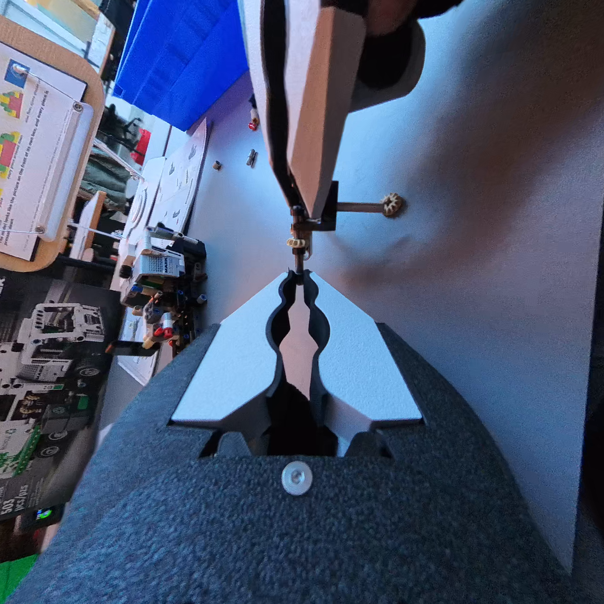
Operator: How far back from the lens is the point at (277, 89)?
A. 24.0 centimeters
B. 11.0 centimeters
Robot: B. 11.0 centimeters
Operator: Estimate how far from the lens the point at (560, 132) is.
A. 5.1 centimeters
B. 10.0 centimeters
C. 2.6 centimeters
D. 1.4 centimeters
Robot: B. 10.0 centimeters
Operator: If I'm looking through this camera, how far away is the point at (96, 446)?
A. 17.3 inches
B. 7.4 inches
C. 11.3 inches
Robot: A. 17.3 inches
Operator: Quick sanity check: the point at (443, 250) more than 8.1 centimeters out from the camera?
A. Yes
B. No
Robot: A. Yes
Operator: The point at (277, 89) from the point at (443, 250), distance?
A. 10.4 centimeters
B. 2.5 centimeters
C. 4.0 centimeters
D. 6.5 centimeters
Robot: A. 10.4 centimeters
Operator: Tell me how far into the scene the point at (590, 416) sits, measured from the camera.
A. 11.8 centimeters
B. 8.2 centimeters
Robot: B. 8.2 centimeters
